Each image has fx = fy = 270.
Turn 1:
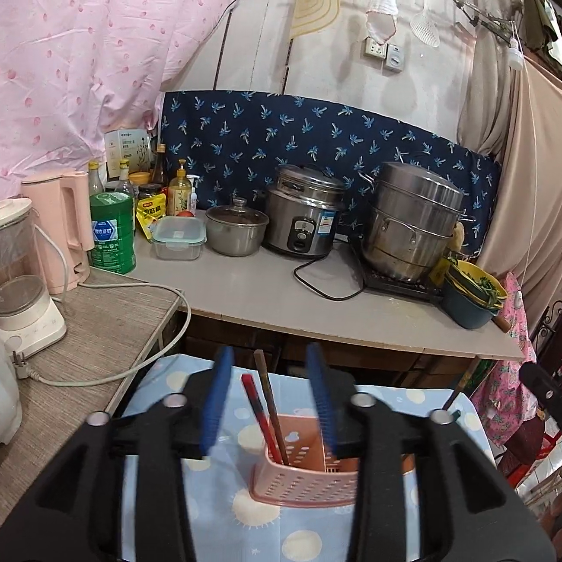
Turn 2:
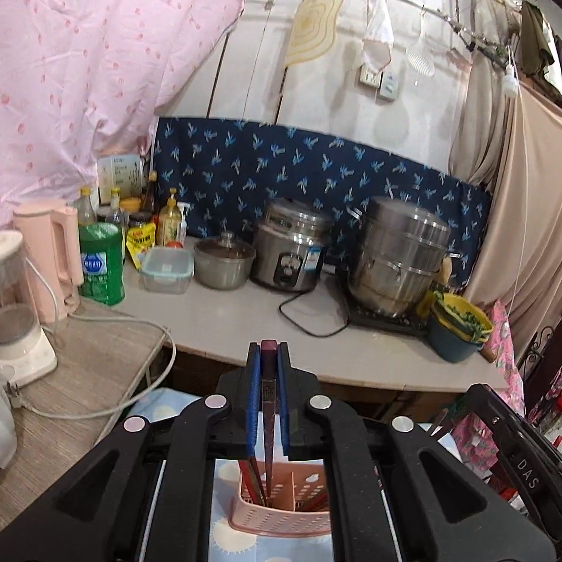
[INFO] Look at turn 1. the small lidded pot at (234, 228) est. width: 17.3 centimetres
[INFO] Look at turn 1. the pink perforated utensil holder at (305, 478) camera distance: 20.2 centimetres
